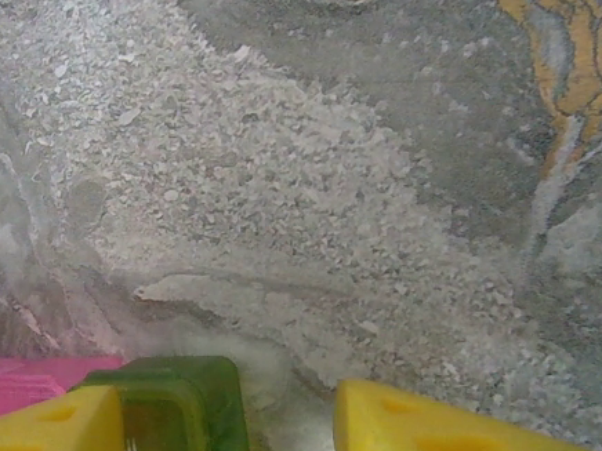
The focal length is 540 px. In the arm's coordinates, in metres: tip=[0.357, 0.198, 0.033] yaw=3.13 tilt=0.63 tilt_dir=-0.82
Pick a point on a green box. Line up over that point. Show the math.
Green box: at (193, 418)
Where the gripper would land: (266, 379)
Error right in the picture ~ -0.005 m
Error up in the picture ~ -0.002 m
Picture right, in the arm's axes = (cos(yaw), sin(yaw)) = (cos(3.13), sin(3.13)) = (-1.000, 0.012)
Picture up, in the arm's axes = (-sin(yaw), cos(yaw)) = (-0.012, -1.000)
Move = error right * picture right + error up * picture up = -0.005 * (-1.000, 0.012) + (-0.002) * (-0.012, -1.000) = (0.005, 0.002) m
Target = tip + move = (0.357, 0.198) + (0.005, 0.002) = (0.362, 0.200) m
Distance to move = sqrt(0.005**2 + 0.002**2) = 0.005 m
Lined up to begin with (within 0.02 m)? 0.005 < 0.02, so yes
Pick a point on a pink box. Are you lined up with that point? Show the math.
Pink box: at (7, 395)
Where the gripper would land: (266, 379)
Error right in the picture ~ -0.046 m
Error up in the picture ~ -0.003 m
Picture right, in the arm's axes = (cos(yaw), sin(yaw)) = (cos(3.13), sin(3.13)) = (-1.000, 0.012)
Picture up, in the arm's axes = (-sin(yaw), cos(yaw)) = (-0.012, -1.000)
Move = error right * picture right + error up * picture up = -0.046 * (-1.000, 0.012) + (-0.003) * (-0.012, -1.000) = (0.046, 0.002) m
Target = tip + move = (0.357, 0.198) + (0.046, 0.002) = (0.403, 0.200) m
Distance to move = sqrt(0.046**2 + 0.002**2) = 0.046 m
Lined up (within 0.02 m)? 0.046 >= 0.02, so no
